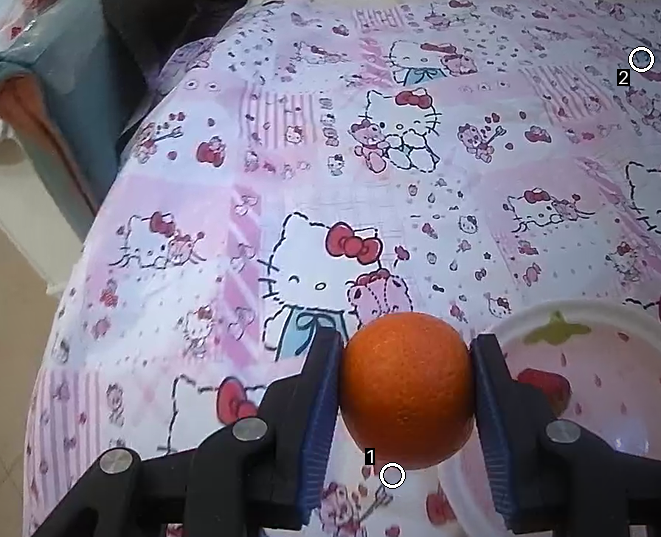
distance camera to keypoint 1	25 cm
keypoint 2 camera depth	46 cm
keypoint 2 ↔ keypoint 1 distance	59 cm
